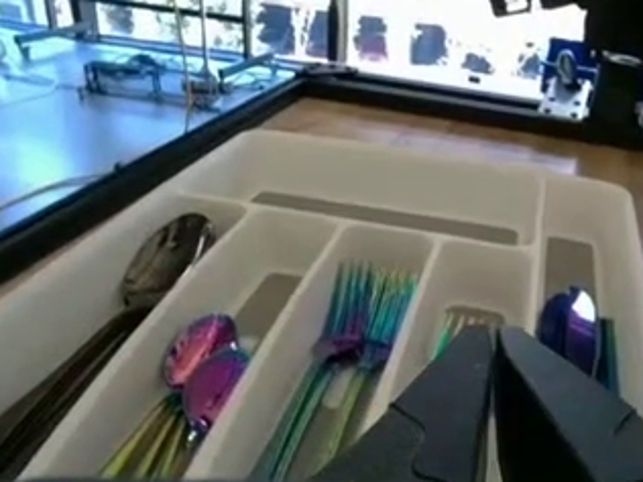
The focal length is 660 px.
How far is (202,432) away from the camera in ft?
0.980

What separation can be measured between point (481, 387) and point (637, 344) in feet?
0.886

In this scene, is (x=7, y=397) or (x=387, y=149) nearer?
(x=7, y=397)

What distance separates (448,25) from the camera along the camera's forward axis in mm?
3133

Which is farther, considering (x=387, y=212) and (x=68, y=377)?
(x=387, y=212)

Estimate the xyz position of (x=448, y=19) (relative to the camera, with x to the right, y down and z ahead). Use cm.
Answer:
(61.8, -106.8, 311.9)

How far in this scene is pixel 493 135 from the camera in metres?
0.735

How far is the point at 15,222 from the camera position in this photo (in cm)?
44.7

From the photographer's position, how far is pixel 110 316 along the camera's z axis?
37.5 cm

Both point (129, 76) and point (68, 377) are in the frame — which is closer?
point (68, 377)

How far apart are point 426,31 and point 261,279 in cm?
303.6

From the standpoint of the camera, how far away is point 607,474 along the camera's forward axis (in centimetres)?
5.7

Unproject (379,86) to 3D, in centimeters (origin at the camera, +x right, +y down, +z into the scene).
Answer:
(7.6, -19.6, 83.5)

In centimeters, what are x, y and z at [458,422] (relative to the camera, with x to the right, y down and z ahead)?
(1.5, 1.9, 6.9)

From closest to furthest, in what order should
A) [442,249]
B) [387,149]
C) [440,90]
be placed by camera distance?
[442,249]
[387,149]
[440,90]

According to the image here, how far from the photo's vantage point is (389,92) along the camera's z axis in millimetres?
818

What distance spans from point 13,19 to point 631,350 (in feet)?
14.782

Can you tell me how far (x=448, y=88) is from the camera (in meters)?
0.832

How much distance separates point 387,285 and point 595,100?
44.3cm

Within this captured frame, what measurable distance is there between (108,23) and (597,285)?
13.676 feet

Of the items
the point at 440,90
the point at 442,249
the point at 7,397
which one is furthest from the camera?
the point at 440,90

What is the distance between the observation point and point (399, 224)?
48.7cm

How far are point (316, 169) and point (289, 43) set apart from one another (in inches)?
133.07
